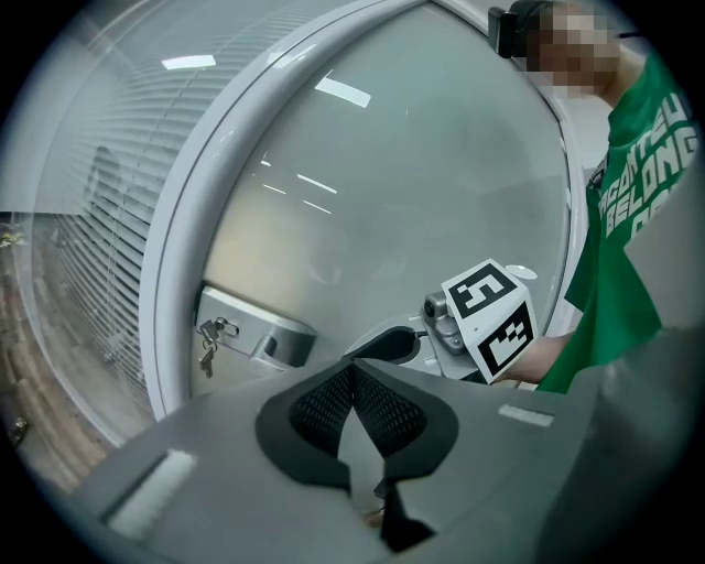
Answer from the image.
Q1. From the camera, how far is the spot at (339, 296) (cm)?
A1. 21.9

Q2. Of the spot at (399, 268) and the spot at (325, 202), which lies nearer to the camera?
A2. spot at (325, 202)

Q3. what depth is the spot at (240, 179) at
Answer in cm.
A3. 16.8

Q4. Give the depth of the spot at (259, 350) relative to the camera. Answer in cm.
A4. 17.0

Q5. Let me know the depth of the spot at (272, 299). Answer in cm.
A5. 20.5

